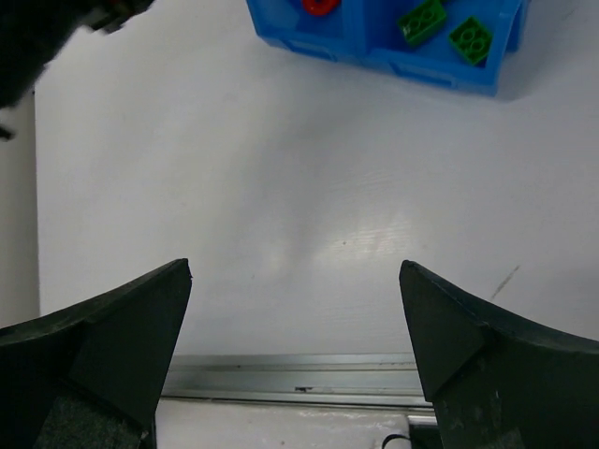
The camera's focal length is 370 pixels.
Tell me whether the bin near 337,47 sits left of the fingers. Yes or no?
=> No.
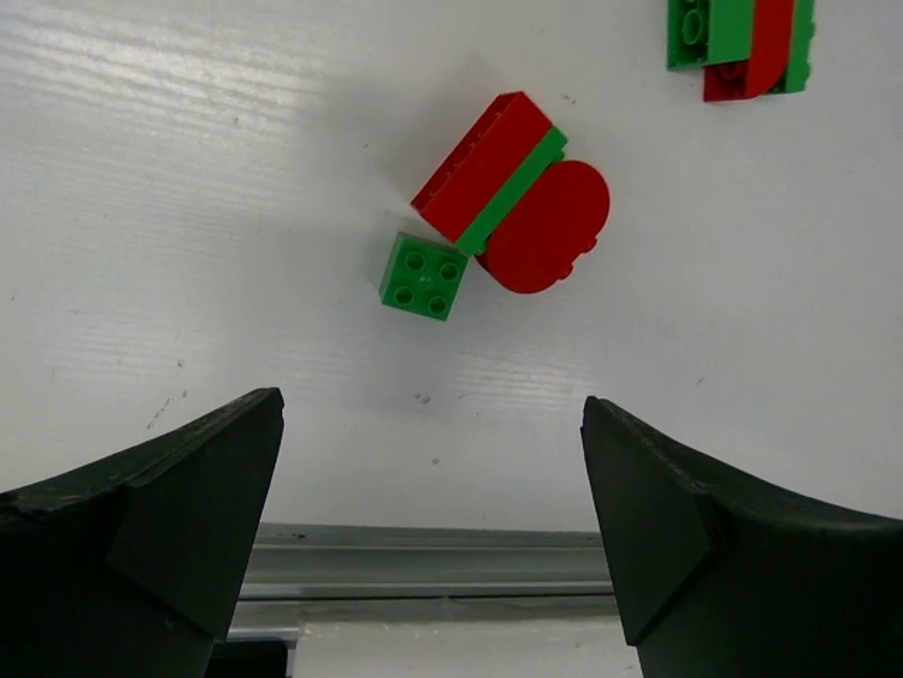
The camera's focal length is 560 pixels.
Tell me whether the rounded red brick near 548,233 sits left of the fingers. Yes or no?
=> No.
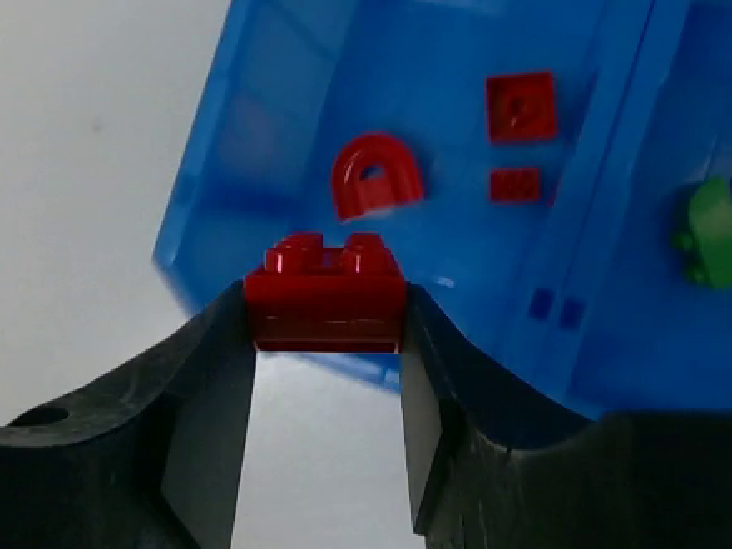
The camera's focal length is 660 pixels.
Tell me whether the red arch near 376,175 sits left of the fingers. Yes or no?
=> No.
